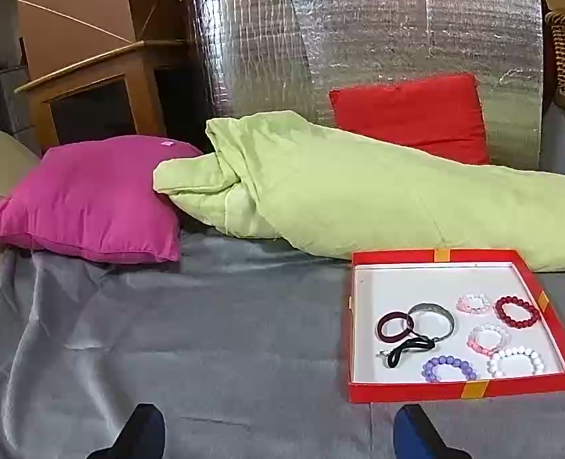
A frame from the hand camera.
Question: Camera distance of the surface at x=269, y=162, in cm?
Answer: 66.9 centimeters

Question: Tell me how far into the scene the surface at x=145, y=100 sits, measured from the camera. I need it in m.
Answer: 1.011 meters

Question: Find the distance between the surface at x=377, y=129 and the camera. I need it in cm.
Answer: 108.4 centimeters

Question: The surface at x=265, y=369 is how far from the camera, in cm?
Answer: 46.6 centimeters

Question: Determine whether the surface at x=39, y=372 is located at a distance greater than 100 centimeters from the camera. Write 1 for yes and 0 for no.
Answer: 0

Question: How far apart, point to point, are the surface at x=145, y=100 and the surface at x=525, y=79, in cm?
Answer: 104.5 centimeters

